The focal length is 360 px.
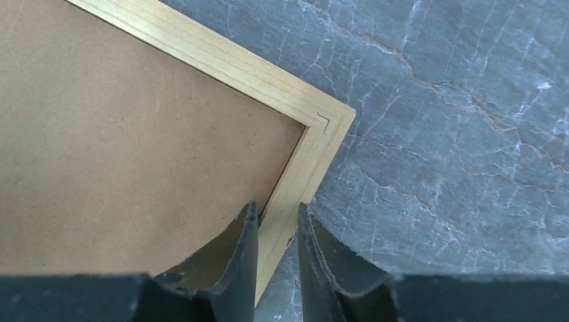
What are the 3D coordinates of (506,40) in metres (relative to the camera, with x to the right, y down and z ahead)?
(0.106, -0.058, 0.171)

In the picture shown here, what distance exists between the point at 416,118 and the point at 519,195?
2.94 inches

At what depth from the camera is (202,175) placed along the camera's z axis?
0.485ft

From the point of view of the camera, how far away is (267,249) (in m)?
0.15

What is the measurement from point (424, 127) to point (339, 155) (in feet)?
0.14

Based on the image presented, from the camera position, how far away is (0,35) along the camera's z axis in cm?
12.8

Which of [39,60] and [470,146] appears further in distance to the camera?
[470,146]

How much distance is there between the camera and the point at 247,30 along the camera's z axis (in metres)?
0.15

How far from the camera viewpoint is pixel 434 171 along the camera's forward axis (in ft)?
0.58

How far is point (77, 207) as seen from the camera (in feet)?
0.47

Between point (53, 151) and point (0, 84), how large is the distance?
30mm

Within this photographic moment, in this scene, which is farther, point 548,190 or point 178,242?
point 548,190

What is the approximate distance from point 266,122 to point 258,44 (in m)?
0.03

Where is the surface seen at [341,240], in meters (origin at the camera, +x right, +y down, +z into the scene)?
(0.028, 0.039, 0.173)

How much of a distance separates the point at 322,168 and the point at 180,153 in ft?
0.19

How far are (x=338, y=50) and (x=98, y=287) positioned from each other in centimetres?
14.4

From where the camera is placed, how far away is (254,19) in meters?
0.15

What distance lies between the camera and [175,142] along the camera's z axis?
0.471 feet

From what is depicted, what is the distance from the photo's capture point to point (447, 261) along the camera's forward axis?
0.610 ft

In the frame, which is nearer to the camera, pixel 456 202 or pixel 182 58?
pixel 182 58

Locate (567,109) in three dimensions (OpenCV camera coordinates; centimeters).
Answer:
(14.6, -2.7, 18.4)
